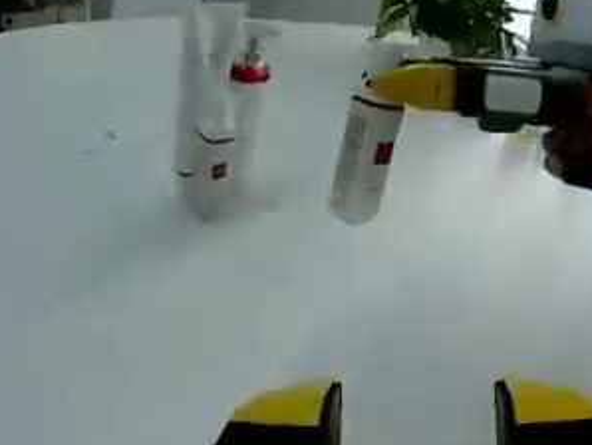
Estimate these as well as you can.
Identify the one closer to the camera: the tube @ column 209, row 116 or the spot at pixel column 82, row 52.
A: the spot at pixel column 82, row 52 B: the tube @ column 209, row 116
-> B: the tube @ column 209, row 116
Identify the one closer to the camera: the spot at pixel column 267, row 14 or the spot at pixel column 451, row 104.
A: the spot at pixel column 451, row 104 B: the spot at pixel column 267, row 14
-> A: the spot at pixel column 451, row 104
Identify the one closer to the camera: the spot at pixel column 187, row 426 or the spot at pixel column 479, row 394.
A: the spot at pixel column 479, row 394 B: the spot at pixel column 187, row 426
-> B: the spot at pixel column 187, row 426
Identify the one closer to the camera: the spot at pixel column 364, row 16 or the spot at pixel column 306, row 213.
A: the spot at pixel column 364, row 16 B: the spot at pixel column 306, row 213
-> B: the spot at pixel column 306, row 213
